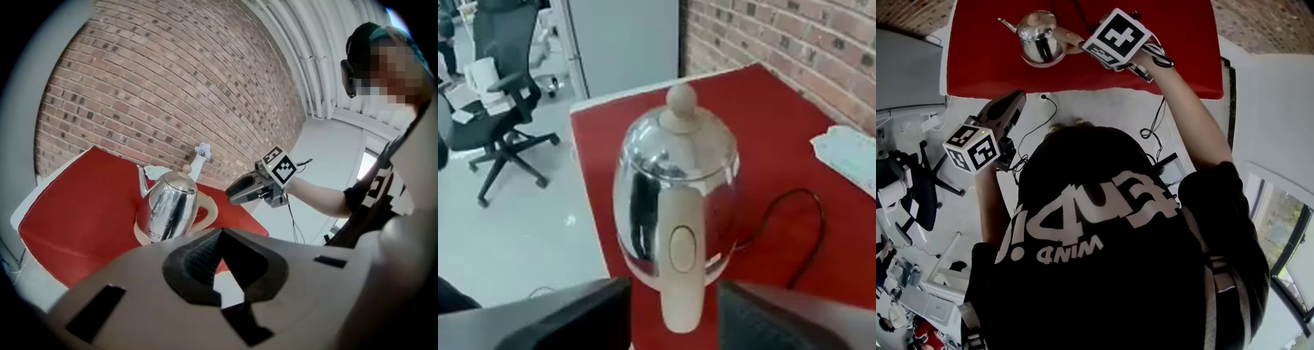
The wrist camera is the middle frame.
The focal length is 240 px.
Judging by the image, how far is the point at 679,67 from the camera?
1.243 meters

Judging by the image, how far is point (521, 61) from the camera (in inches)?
48.21

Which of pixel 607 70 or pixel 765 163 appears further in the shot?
pixel 607 70

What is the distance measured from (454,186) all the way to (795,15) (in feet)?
6.884

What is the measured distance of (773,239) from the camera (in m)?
0.332

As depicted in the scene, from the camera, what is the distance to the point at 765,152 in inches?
17.87

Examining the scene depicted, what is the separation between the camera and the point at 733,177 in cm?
20.0

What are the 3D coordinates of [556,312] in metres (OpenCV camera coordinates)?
(-0.034, 0.047, 0.073)

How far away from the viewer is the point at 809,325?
6.1 cm

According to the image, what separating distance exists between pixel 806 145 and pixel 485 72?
1595 mm

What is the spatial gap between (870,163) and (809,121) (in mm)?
196

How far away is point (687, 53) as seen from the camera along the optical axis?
1.176 metres

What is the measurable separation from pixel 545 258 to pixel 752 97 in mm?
1150

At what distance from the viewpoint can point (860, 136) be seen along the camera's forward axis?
0.384m

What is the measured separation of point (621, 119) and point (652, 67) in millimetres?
752

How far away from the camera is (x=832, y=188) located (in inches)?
14.94

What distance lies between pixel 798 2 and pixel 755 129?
0.384 metres

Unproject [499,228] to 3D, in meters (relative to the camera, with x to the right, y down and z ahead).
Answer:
(-0.896, 0.308, 1.229)

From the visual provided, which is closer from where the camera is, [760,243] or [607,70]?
[760,243]

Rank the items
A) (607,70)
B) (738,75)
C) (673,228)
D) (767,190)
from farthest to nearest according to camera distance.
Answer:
(607,70)
(738,75)
(767,190)
(673,228)

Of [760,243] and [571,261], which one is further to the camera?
[571,261]

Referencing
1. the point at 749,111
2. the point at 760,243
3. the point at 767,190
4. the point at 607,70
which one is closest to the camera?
the point at 760,243

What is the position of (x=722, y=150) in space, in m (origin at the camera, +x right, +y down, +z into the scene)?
(0.053, -0.020, 0.188)
